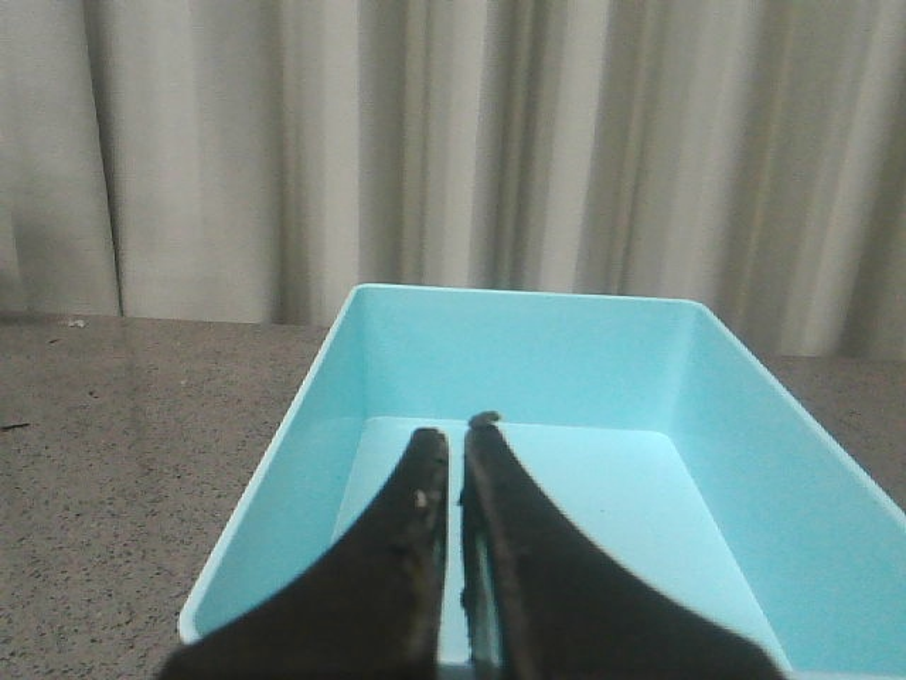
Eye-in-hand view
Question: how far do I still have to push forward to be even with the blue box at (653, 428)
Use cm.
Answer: 34.1

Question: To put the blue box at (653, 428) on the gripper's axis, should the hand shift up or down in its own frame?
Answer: down

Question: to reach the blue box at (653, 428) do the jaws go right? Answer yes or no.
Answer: Yes.

